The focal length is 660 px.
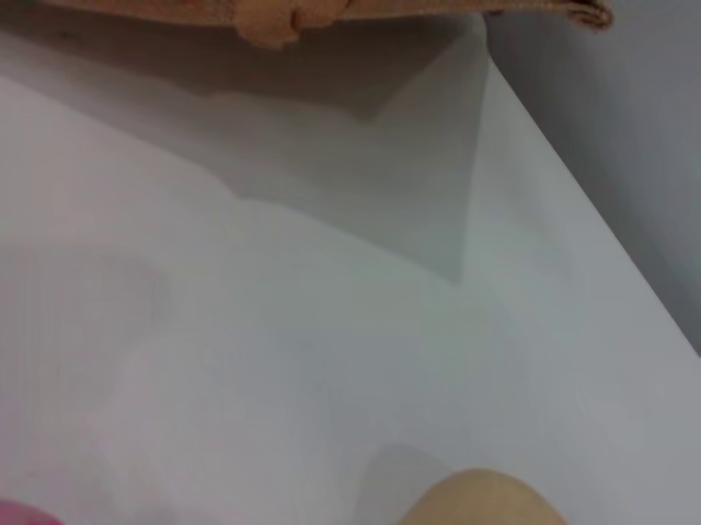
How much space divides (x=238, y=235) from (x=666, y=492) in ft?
0.706

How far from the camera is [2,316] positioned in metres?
0.215

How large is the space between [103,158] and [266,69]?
0.362 feet

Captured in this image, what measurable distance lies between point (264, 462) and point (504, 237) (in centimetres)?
18.3

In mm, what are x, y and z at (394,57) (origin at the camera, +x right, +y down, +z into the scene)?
(22, -126, 404)

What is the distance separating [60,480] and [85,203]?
0.104 metres

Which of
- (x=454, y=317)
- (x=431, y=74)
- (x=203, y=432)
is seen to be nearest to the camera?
(x=203, y=432)

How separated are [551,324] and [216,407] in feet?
0.567

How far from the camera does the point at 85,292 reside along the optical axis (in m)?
0.232

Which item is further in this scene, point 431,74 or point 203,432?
point 431,74

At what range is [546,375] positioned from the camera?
30.1 centimetres

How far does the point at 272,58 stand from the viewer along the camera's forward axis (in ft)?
1.152

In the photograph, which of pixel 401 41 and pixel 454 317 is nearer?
pixel 454 317

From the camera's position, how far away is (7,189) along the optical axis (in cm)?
24.1

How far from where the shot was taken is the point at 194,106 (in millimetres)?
306

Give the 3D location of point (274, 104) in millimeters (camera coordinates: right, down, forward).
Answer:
(-42, -80, 331)

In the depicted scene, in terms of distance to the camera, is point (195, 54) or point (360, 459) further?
point (195, 54)

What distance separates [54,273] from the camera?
231mm

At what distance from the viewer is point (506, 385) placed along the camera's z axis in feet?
0.943

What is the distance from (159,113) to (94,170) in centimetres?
4.6

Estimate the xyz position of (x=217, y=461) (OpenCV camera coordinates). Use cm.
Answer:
(-4.6, 6.4, 21.7)

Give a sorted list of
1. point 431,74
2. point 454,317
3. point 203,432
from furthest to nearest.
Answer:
1. point 431,74
2. point 454,317
3. point 203,432

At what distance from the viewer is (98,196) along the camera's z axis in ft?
0.840
